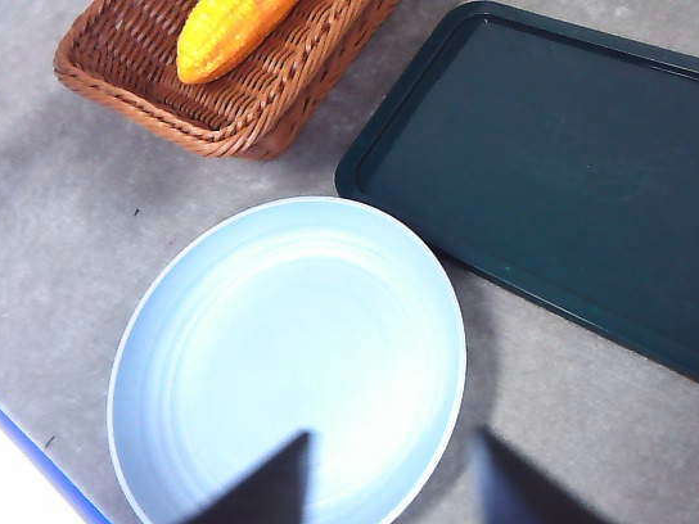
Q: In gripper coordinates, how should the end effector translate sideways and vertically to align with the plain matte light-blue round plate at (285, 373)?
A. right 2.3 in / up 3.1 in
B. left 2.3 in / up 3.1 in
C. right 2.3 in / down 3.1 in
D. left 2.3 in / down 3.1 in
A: D.
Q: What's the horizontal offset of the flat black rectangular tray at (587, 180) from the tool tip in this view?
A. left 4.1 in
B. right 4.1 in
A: B.
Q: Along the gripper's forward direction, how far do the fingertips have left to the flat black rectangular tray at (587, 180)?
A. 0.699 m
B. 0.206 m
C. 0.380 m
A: B.
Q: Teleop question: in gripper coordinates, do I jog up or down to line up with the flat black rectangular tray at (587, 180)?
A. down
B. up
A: B.
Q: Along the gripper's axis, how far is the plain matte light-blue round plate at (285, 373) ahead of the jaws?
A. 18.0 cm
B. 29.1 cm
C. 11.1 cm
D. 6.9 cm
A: A.
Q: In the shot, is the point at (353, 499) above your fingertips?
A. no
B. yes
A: A.
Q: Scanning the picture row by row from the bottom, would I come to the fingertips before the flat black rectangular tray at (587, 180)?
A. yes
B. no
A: A.
